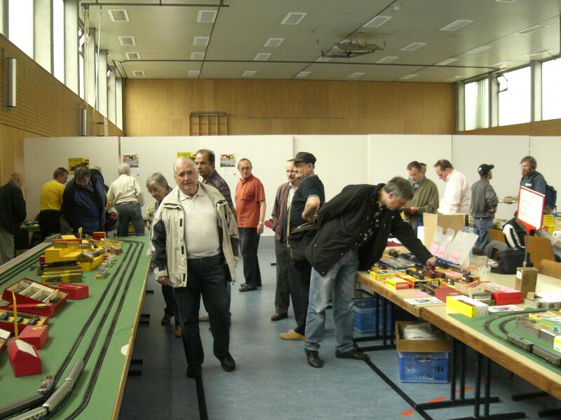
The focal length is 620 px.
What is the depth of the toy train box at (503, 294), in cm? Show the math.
Edges: (485, 290), (522, 300)
Real size ≈ 25.8 cm
Size in pixels = sqrt((522 - 485)^2 + (300 - 290)^2) = 38 px
Depth = focal length * real size / size in pixels = 620 * 25.8 / 38 = 420.9 cm
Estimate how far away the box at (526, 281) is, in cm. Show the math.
Edges: (526, 267), (526, 299)
Real size ≈ 21.2 cm
Size in pixels = 299 - 267 = 32 px
Depth = focal length * real size / size in pixels = 620 * 21.2 / 32 = 410.8 cm
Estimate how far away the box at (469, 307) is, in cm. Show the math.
Edges: (445, 301), (488, 311)
Real size ≈ 27.6 cm
Size in pixels = sqrt((488 - 445)^2 + (311 - 301)^2) = 44 px
Depth = focal length * real size / size in pixels = 620 * 27.6 / 44 = 388.9 cm
